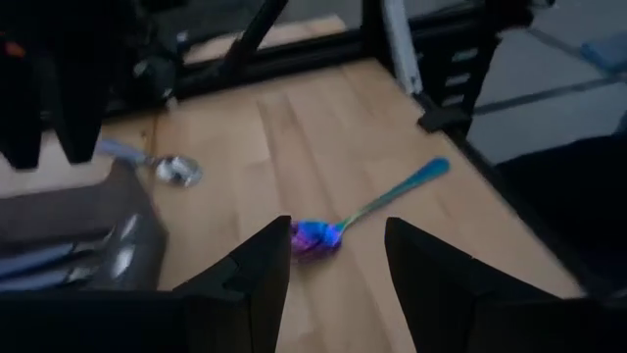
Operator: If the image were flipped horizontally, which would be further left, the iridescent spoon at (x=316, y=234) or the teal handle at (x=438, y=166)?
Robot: the teal handle
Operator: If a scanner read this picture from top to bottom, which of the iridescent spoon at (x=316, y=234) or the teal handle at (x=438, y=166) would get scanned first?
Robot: the teal handle
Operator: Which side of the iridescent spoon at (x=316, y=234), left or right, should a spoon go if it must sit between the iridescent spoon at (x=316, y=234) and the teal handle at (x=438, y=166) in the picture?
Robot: right
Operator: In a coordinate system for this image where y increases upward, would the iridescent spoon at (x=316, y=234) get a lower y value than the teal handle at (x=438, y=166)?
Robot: yes
